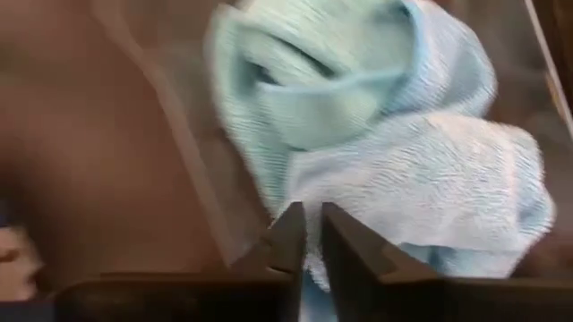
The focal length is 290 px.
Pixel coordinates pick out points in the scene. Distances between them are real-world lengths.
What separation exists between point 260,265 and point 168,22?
242 mm

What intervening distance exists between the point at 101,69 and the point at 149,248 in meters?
0.17

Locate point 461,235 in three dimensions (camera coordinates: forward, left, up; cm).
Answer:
(11.3, -6.9, -2.9)

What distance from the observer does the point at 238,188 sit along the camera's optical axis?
0.24 meters

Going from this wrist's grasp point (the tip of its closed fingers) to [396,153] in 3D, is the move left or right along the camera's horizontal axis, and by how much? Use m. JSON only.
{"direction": "right", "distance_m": 0.032}

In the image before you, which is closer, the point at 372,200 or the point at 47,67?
the point at 372,200

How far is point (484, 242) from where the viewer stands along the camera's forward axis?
11.3cm

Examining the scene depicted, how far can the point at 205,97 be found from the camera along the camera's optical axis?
239 mm

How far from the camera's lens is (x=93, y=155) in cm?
26.6

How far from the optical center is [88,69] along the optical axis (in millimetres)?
257

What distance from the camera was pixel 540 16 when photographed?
18.8cm

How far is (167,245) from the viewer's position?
262 millimetres

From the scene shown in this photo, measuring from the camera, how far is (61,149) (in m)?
0.27

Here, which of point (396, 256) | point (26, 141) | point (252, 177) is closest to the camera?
point (396, 256)

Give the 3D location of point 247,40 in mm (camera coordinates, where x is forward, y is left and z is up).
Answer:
(137, 18, 58)

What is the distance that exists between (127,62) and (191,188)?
0.401 ft

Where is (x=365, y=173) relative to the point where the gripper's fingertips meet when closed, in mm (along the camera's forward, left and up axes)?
(3, -20, 14)

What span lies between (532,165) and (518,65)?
11.9 cm

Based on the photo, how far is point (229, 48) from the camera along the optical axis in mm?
139

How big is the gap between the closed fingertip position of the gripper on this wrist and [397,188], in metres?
0.03

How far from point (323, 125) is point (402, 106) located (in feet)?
0.11

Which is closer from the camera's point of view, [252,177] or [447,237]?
[447,237]

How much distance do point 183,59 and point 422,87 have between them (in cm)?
19.4

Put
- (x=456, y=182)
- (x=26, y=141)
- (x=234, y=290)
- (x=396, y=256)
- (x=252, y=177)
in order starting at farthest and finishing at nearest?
(x=26, y=141) > (x=252, y=177) > (x=456, y=182) > (x=396, y=256) > (x=234, y=290)

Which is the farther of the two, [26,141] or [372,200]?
[26,141]

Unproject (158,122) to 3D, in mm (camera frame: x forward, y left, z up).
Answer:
(250, 110, 34)

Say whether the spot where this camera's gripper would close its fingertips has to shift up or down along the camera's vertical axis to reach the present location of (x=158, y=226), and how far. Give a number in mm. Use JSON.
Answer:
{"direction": "down", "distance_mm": 40}
